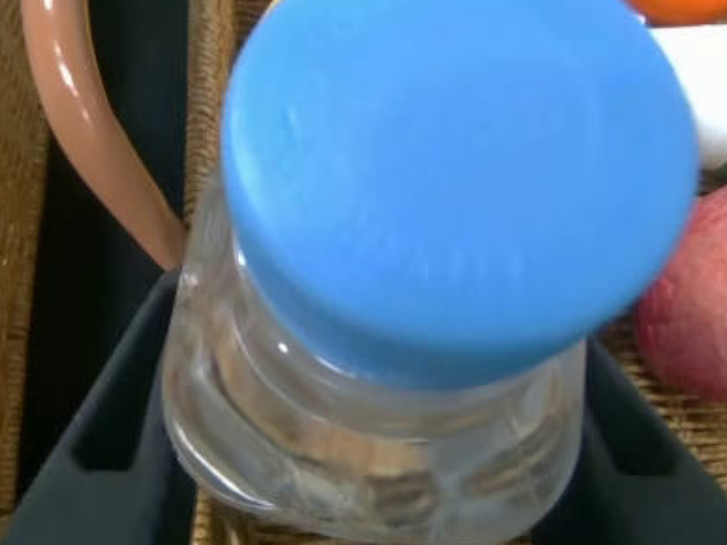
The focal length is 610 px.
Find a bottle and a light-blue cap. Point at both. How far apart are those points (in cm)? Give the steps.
Bottle: pixel (440, 218), depth ≈ 5.8 cm
Light-blue cap: pixel (461, 134), depth ≈ 6.0 cm
Offset in the image plane ≈ 0.9 cm
Depth offset = 6.0 - 5.8 = 0.2 cm
Distance = √(offset in the image plane² + depth offset²) = √(0.9² + 0.2²) = 0.9 cm
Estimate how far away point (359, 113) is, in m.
0.06
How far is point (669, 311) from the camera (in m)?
0.18
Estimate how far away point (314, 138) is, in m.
0.06
